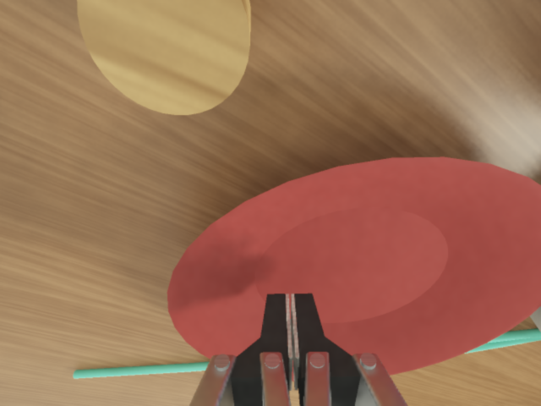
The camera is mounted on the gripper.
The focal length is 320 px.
Would you need to slide right to line up with the cylinder?
A) No
B) Yes
-> A
Would you need to slide right to line up with the plate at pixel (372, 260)?
A) Yes
B) No
-> A
Would you need to slide right to line up with the spot at pixel (150, 378)?
A) No
B) Yes
-> A
